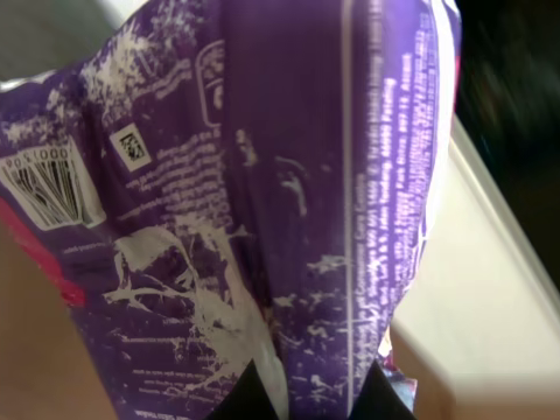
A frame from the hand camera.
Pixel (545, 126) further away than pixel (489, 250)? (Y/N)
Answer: Y.
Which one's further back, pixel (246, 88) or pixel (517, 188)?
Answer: pixel (517, 188)
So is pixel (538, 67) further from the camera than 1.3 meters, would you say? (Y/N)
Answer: Y.
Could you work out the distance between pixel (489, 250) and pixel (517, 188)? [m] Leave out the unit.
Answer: 1.54
